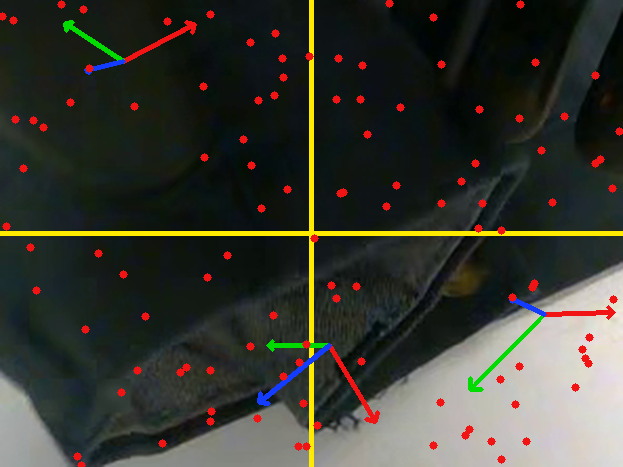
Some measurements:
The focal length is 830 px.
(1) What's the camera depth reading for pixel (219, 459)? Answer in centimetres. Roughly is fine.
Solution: That's 16 centimeters.
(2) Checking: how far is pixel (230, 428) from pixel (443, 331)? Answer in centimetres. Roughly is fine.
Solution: Around 5 centimeters.
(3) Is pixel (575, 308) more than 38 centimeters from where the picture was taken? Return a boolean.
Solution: False
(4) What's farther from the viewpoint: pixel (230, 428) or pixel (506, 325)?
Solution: I'd go with pixel (506, 325).
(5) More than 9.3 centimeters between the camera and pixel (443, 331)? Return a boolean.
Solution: True
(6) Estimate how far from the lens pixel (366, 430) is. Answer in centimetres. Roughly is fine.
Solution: Roughly 17 centimeters.
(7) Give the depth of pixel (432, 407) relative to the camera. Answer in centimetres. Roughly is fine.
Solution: Pixel (432, 407) sits about 18 centimeters away.
